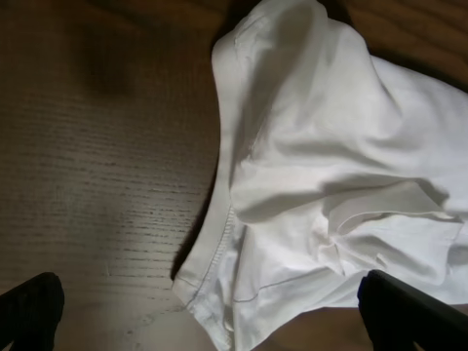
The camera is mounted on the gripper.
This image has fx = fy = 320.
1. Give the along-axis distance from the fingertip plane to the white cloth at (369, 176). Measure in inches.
4.8 inches.
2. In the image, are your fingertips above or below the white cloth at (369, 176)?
Below.
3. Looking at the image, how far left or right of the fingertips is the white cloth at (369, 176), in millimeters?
Right by 107 millimeters.
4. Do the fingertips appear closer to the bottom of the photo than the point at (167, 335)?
No.
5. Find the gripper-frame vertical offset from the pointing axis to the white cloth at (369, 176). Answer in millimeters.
Down by 22 millimeters.
